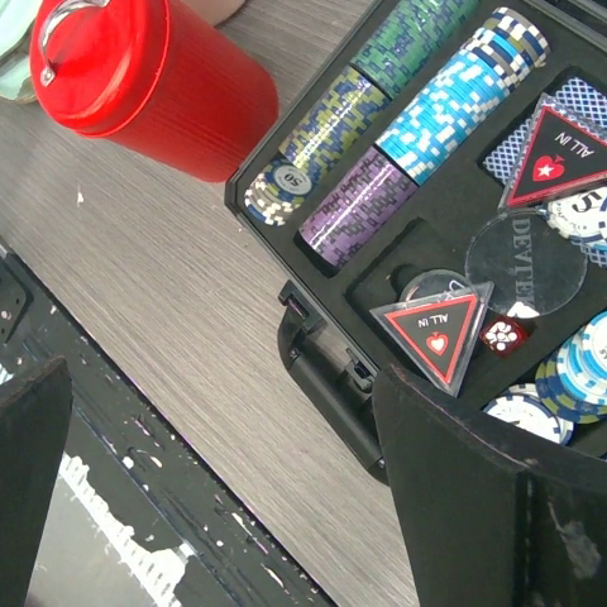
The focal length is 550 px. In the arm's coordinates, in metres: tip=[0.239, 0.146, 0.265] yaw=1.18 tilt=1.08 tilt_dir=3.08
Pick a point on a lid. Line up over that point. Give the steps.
Lid: pixel (101, 38)
Spot straight below the gripper: (424, 373)
Error right in the image: about -0.139 m
Error up in the image: about 0.196 m
Image right, in the arm's axes = (cos(yaw), sin(yaw)) = (cos(1.18), sin(1.18)) = (0.381, 0.925)
Image up, in the arm's axes = (-sin(yaw), cos(yaw)) = (-0.925, 0.381)
Move = error right * image right + error up * image up = -0.139 * (0.381, 0.925) + 0.196 * (-0.925, 0.381) = (-0.234, -0.054) m
Goal = tip + move = (0.239, 0.146) + (-0.234, -0.054) = (0.005, 0.092) m
Distance to move = sqrt((-0.234)^2 + (-0.054)^2) = 0.240 m
Lined up already (within 0.02 m)? 0.240 >= 0.02, so no
